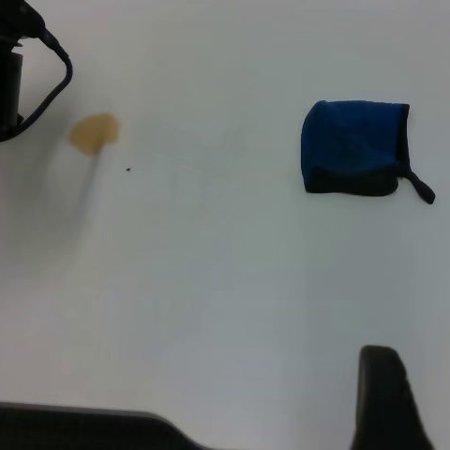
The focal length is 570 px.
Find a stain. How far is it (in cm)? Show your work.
Location: (97, 130)
Edge pixels: (75, 146), (115, 119)
Apparent span = √((115 − 75)² + (146 − 119)²) = 48 px
Physical span ≈ 5.4 cm
Depth = focal length × physical span ÷ apparent span = 570 × 5.4 ÷ 48 = 64.1 cm
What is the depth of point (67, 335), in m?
0.504
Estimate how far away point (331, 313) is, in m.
0.516
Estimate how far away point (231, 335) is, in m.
0.505
